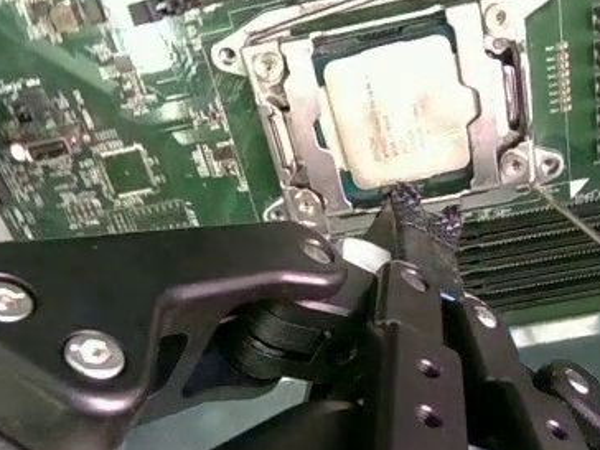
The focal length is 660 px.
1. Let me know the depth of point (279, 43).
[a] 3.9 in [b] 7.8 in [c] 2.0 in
b
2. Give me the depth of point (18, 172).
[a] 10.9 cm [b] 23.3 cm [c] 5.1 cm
b
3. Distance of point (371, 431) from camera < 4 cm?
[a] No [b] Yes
a
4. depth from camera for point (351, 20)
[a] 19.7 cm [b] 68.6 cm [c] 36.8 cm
a
